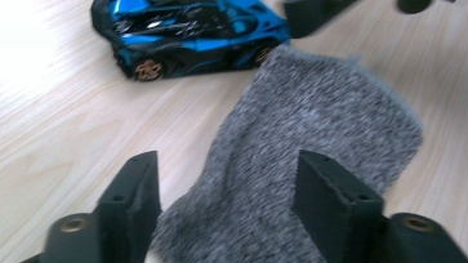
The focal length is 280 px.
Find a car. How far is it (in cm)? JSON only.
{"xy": [175, 38], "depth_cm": 18.9}
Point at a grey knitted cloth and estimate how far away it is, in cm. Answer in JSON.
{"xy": [234, 245], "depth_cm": 11.7}
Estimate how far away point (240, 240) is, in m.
0.12
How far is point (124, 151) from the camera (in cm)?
17.0
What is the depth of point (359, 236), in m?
0.06
